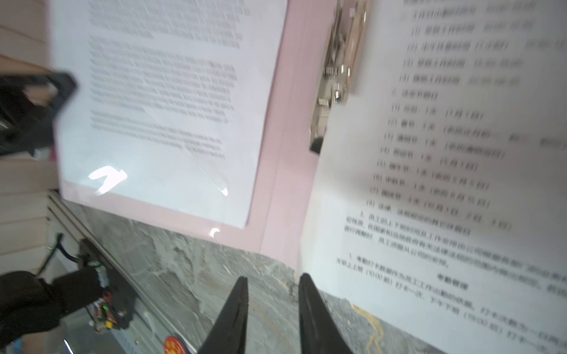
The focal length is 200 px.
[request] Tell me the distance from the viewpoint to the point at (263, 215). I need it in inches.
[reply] Around 7.9 inches.
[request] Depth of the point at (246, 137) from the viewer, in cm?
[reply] Around 19.0 centimeters.
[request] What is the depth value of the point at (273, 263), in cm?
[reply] Around 20.5 centimeters.
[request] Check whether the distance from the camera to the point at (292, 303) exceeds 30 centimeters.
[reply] No.
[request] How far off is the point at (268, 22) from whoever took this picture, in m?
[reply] Around 0.168 meters.
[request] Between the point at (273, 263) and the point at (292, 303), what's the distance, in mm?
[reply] Around 39 millimeters.
